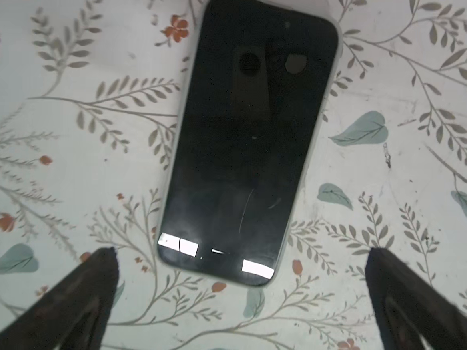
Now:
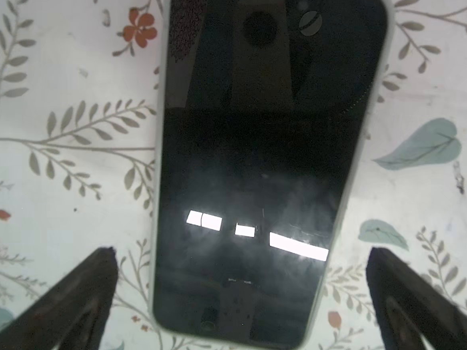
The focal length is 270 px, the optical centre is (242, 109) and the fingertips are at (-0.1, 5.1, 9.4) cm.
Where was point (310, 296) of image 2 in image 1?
[278, 240]
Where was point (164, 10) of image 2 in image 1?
[196, 19]
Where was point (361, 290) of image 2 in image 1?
[318, 242]
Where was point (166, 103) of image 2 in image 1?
[190, 83]
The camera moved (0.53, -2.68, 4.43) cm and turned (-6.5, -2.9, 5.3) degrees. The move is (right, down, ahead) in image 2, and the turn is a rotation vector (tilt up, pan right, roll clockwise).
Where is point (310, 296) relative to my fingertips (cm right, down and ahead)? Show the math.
In image 1: (278, 240)
Lens distortion: small
Corrected for the turn = (278, 240) rotated by (6.5, 2.9, -5.3) degrees = (300, 201)
Disparity in y = 201 - 296 = -95 px
Pixels from centre = 201 - 109 = 92 px
Depth = (focal length × move down - pixels from centre × move ahead) / disparity = (270 × (-2.68) - 92 × 4.43) / (-95) = (-723.6 - 407.56) / (-95) = -1131.16 / (-95) = 11.9 cm
Right of the camera ≈ 3.0 cm
Down from the camera ≈ 7.7 cm
From the fingertips = (right, down, depth) - fingertips = (3.0, 7.7, 11.9) - (-0.1, 5.1, 9.4) = (3.1, 2.6, 2.5) cm
Between the fingers? no
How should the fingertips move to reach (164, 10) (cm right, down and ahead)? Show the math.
In image 1: (196, 19)
Lens distortion: small
Corrected for the turn = (196, 19) rotated by (6.5, 2.9, -5.3) degrees = (198, -11)
Disparity in x = 198 - 164 = 34 px
Pixels from centre = 198 - 242 = -44 px
Depth = (focal length × move right - pixels from centre × move ahead) / disparity = (270 × 0.53 - (-44) × 4.43) / 34 = (143.1 - (-194.92)) / 34 = 338.02 / 34 = 9.9 cm
Right of the camera ≈ -2.9 cm
Down from the camera ≈ -3.4 cm
From the fingertips = (right, down, depth) - fingertips = (-2.9, -3.4, 9.9) - (-0.1, 5.1, 9.4) = (-2.8, -8.5, 0.5) cm
Between the fingers? no
